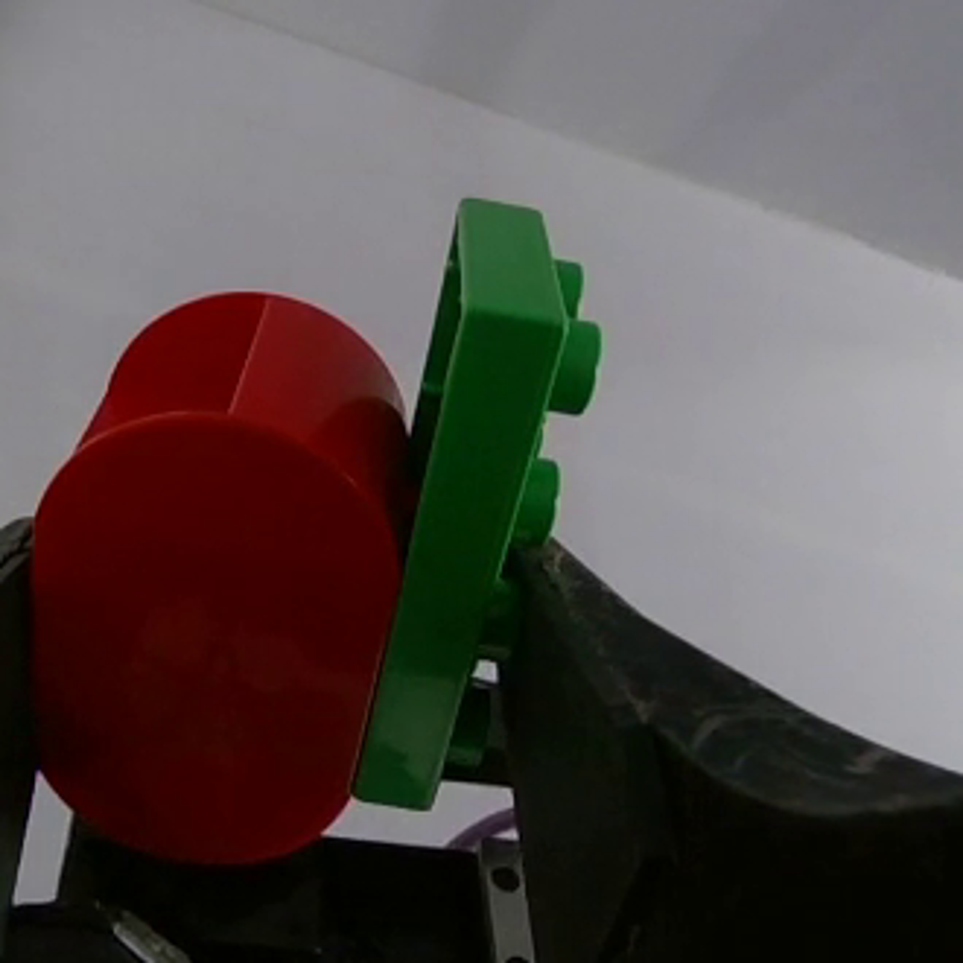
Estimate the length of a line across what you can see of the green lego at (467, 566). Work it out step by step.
Actual size ≈ 6.7 cm
Edges: (415, 808), (542, 226)
Size in the image = √((542 − 415)² + (808 − 226)²) = 596 px
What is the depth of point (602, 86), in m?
0.83
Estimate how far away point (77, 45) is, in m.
0.84
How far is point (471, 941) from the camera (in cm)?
23.1
